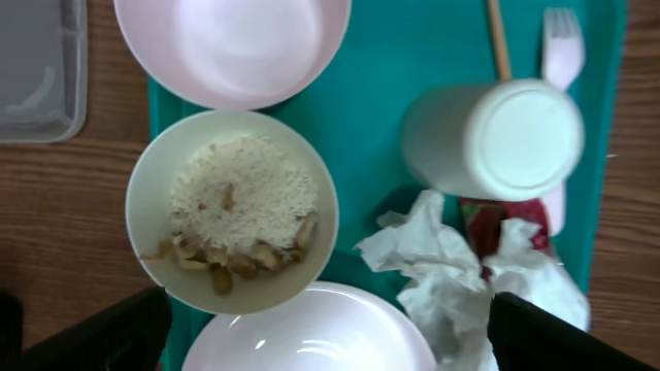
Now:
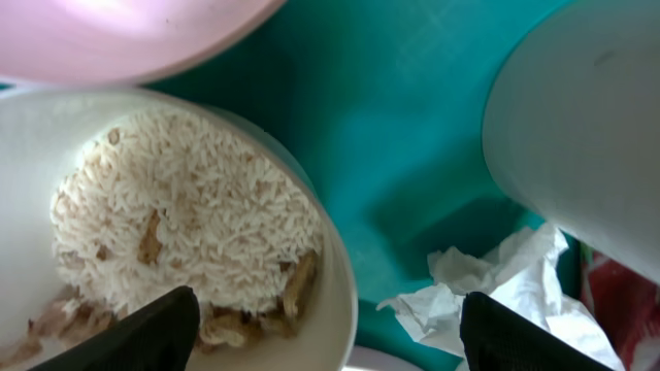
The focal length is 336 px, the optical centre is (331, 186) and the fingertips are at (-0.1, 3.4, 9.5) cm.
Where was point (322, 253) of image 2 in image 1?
[318, 212]
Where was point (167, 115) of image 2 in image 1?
[241, 137]
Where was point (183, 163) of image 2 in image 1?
[248, 160]
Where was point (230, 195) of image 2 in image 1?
[272, 176]
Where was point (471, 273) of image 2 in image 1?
[399, 221]
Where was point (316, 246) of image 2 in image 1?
[315, 208]
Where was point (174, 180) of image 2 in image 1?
[243, 169]
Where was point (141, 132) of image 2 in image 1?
[227, 144]
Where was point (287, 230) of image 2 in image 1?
[300, 197]
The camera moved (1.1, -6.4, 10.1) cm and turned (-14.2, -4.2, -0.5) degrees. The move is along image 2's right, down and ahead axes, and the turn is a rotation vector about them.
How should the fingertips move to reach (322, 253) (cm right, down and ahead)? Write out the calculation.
In image 1: (318, 212)
Lens distortion: small
With the camera's turn undone = (318, 212) rotated by (14.2, 4.2, 0.5) degrees = (343, 128)
Disparity in y = 128 - 253 = -125 px
Pixels from centre = 128 - 186 = -58 px
Depth = (focal length * move down - pixels from centre * move ahead) / disparity = (336 * (-6.4) - (-58) * 10.1) / (-125) = (-2150.4 - (-585.8)) / (-125) = -1564.6 / (-125) = 12.5 cm
Right of the camera = (x - centre x) * depth / focal length = (322 - 331) * 12.5 / 336 = -0.3 cm
Down from the camera = (y - centre y) * depth / focal length = (253 - 186) * 12.5 / 336 = 2.5 cm
Offset = (right, down, depth) - fingertips = (-0.3, 2.5, 12.5) - (-0.1, 3.4, 9.5) = (-0.2, -0.9, 3.0) cm
If I closed now, would that point be between the fingertips? no
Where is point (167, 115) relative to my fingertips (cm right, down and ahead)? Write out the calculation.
In image 1: (241, 137)
Lens distortion: small
With the camera's turn undone = (241, 137) rotated by (14.2, 4.2, 0.5) degrees = (263, 48)
Disparity in x = 263 - 167 = 96 px
Pixels from centre = 263 - 331 = -68 px
Depth = (focal length * move right - pixels from centre * move ahead) / disparity = (336 * 1.1 - (-68) * 10.1) / 96 = (369.6 - (-686.8)) / 96 = 1056.4 / 96 = 11.0 cm
Right of the camera = (x - centre x) * depth / focal length = (167 - 331) * 11.0 / 336 = -5.4 cm
Down from the camera = (y - centre y) * depth / focal length = (115 - 186) * 11.0 / 336 = -2.3 cm
Offset = (right, down, depth) - fingertips = (-5.4, -2.3, 11.0) - (-0.1, 3.4, 9.5) = (-5.3, -5.7, 1.5) cm
If I closed now, would that point be between the fingertips? no
